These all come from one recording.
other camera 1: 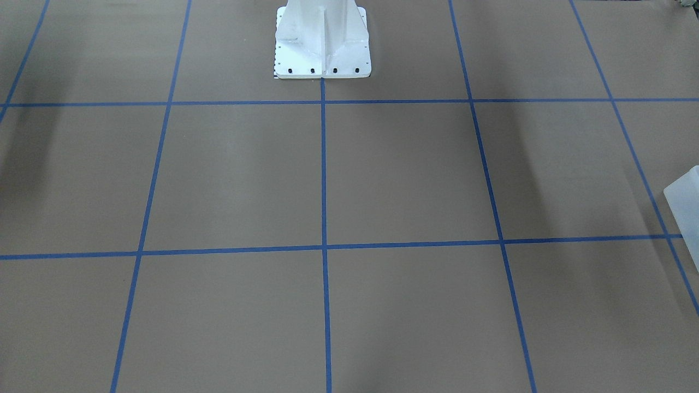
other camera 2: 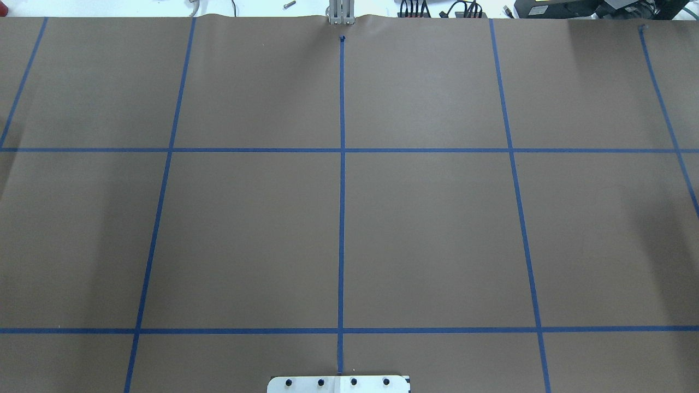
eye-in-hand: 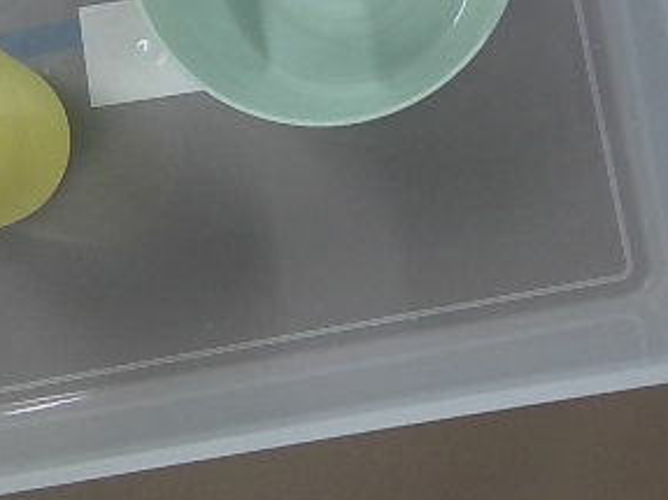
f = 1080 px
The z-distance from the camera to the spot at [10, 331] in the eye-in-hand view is thirty-eight centimetres.
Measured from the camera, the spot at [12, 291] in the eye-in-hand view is thirty-eight centimetres away.
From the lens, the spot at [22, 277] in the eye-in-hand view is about thirty-eight centimetres away.
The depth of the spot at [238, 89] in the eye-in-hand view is thirty-three centimetres.
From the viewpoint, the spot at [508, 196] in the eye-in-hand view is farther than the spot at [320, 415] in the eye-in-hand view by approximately eight centimetres.
